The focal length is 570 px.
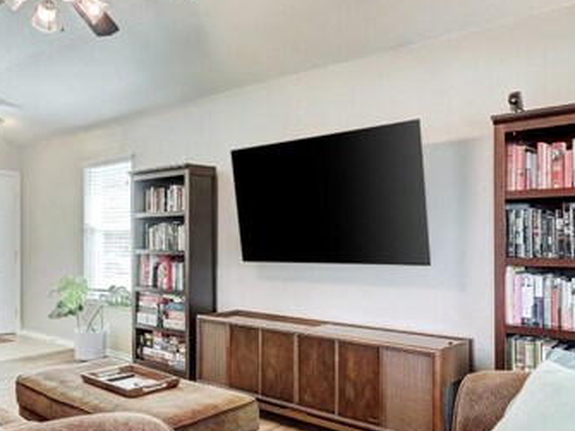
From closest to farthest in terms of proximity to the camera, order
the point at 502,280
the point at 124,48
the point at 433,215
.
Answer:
the point at 502,280 < the point at 433,215 < the point at 124,48

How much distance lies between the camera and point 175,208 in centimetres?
447

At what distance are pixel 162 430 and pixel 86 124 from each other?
468 centimetres

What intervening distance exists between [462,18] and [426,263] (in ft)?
4.35

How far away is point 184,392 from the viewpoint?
249 cm

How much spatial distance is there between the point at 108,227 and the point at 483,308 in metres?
3.63

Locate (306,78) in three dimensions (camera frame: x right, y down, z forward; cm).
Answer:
(11, -93, 402)

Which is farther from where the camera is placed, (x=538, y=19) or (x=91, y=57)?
(x=91, y=57)

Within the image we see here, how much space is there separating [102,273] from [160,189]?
57.6 inches

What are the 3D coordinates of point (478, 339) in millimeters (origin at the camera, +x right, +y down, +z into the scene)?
(1031, 687, 3288)

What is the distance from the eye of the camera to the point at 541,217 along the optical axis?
9.64 feet

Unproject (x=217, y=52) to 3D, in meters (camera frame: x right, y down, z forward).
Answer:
(-0.50, -1.13, 4.02)

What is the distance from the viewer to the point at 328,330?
11.5 ft

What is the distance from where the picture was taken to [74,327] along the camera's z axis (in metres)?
5.81

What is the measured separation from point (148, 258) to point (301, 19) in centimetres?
227

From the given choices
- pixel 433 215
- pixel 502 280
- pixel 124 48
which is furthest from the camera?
pixel 124 48

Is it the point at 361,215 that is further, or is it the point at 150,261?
the point at 150,261

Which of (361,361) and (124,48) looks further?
(124,48)

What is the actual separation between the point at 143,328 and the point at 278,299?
1.30m

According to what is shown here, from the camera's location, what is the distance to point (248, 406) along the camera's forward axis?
241 centimetres

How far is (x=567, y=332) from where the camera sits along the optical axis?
2.81 metres

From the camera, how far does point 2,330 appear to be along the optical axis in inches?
244

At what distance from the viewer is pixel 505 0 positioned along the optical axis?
310 centimetres
